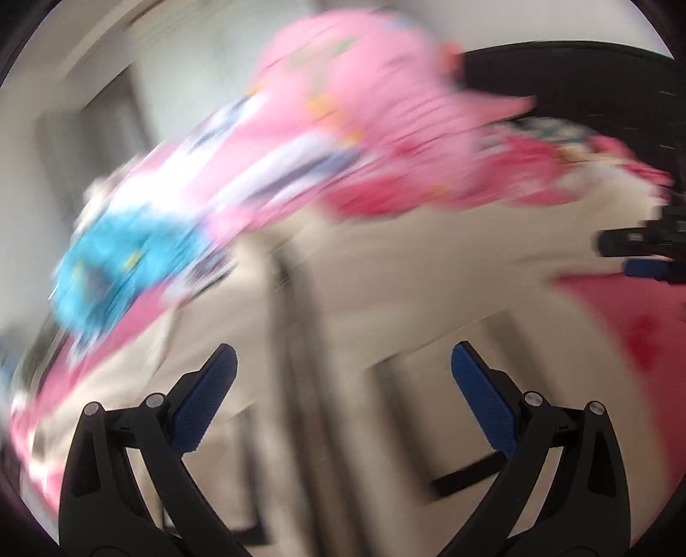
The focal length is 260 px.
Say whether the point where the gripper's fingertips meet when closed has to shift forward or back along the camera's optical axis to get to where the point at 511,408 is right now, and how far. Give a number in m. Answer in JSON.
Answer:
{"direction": "back", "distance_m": 0.070}

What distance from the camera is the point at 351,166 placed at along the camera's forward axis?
1.853 feet

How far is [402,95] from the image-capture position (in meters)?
0.39

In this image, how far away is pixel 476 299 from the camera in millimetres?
242

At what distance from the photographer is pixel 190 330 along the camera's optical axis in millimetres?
324

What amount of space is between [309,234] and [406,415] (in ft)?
1.01

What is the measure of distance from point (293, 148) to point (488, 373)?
0.52m

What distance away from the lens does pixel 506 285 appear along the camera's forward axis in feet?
0.79

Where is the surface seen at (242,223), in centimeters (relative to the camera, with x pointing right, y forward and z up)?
(-23.9, 57.6, 11.4)

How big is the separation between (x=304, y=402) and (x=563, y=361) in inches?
9.00

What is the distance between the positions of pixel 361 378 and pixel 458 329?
0.10 m

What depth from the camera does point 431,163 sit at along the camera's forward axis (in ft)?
1.51

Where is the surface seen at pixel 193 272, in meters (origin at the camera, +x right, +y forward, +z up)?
(-0.336, 0.515, 0.001)

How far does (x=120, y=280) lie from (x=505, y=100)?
1.50 metres

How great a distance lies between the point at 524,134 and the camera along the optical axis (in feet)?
2.23

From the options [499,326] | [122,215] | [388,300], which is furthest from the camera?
[122,215]

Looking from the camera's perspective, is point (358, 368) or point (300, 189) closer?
point (358, 368)

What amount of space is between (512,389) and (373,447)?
13.2cm

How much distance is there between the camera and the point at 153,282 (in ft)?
1.70

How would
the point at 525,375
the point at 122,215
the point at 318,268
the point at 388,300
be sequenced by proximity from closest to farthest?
the point at 525,375 → the point at 388,300 → the point at 318,268 → the point at 122,215

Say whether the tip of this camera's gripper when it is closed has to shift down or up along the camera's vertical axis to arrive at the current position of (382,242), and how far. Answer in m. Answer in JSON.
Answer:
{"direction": "up", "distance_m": 0.076}

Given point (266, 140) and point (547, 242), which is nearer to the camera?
point (547, 242)

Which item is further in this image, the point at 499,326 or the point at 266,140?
the point at 266,140

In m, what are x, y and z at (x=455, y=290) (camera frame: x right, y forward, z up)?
(0.116, 0.259, -0.019)

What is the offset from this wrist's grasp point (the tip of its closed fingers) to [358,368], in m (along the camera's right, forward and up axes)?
(0.012, 0.089, -0.049)

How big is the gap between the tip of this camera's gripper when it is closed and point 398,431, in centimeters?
9.9

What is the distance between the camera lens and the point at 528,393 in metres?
0.06
